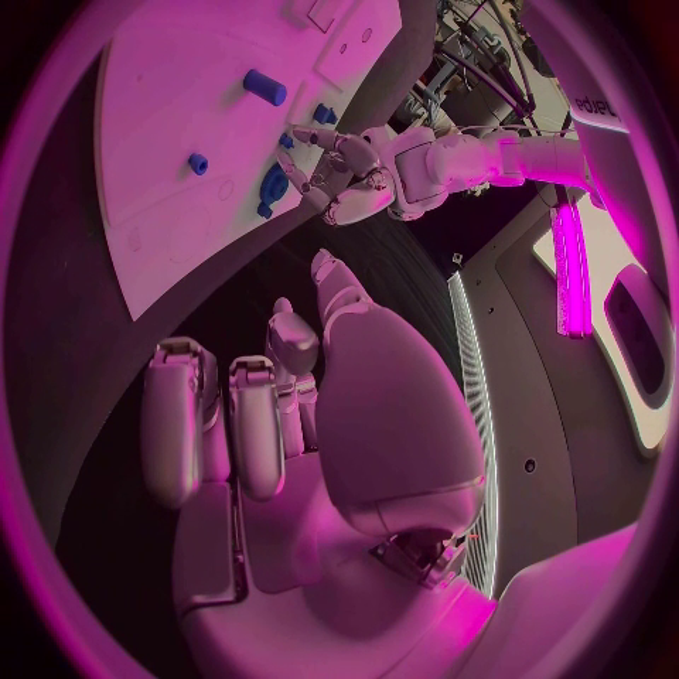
- How far does the spot at pixel (449, 337) lie from the point of view of this shot?
- I'd estimate 7 ft.
- Calculate the distance from the spot at pixel (429, 260) to the spot at pixel (177, 210).
- About 10 ft.
- Which is at less depth: the spot at pixel (427, 309) or the spot at pixel (177, 210)?
- the spot at pixel (177, 210)
- Let me know the depth of the spot at pixel (429, 260).
- The spot at pixel (429, 260) sits about 9 ft away.
- Distance from the spot at pixel (437, 297) to the spot at pixel (181, 200)?
- About 9 ft apart.
- In this image, which is closer: the spot at pixel (248, 156) or the spot at pixel (437, 297)?
- The spot at pixel (248, 156) is nearer the lens.
- How far would I have to move to get from the spot at pixel (449, 337) to the spot at pixel (248, 156) in a straight line?
- Somewhere around 8 ft.
